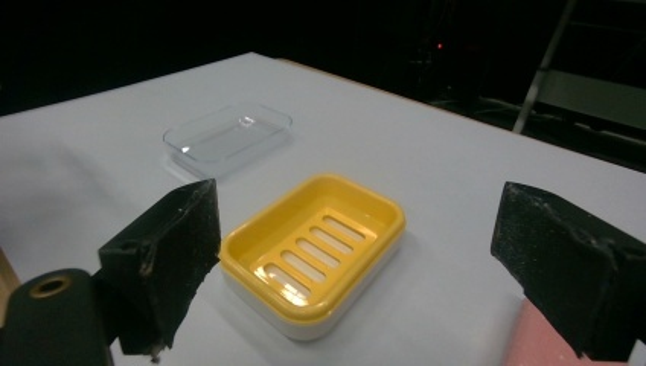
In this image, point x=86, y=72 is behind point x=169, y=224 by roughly 61 centimeters.
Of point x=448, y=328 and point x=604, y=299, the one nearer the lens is point x=604, y=299.
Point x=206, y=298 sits 24 centimeters from the camera.
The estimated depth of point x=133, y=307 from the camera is 6 centimeters.
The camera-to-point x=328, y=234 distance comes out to 28 centimeters.
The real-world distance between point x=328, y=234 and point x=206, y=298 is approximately 10 centimeters.
